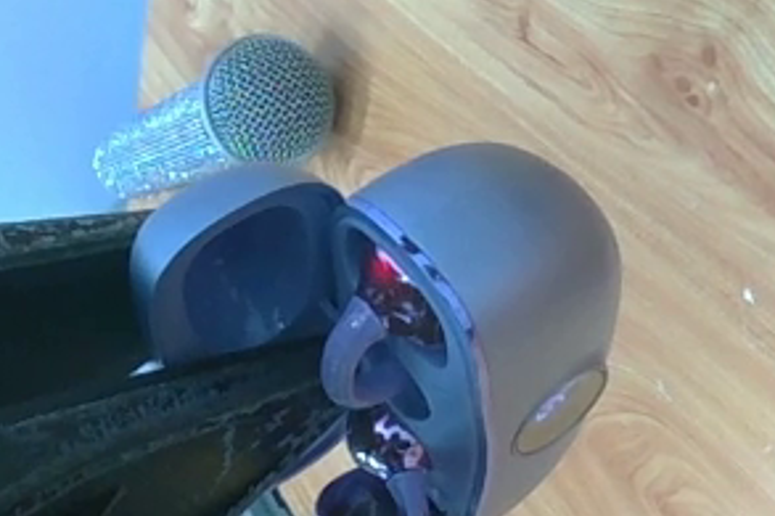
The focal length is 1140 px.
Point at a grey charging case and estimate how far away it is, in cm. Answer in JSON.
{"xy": [257, 247], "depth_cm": 12.4}
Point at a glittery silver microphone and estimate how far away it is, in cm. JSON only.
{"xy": [249, 115], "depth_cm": 41.5}
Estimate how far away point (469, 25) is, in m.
0.360
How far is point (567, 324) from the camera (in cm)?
12.6
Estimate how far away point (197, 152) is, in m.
0.465
